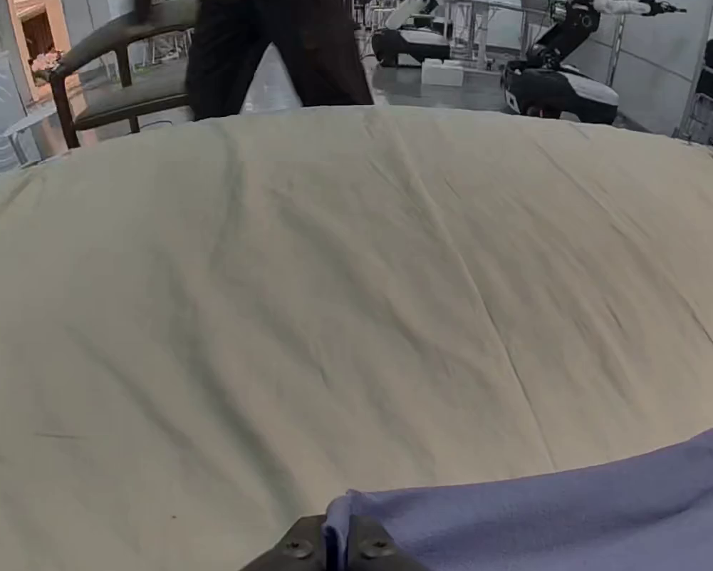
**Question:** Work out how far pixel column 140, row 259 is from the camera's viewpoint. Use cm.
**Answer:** 34.4

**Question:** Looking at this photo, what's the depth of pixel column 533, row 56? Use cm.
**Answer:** 211.5

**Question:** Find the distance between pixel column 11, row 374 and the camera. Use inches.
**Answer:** 9.4

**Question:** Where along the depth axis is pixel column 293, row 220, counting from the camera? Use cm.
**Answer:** 38.2

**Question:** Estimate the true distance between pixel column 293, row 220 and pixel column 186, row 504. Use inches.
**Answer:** 10.7

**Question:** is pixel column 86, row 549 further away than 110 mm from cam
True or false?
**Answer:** True.

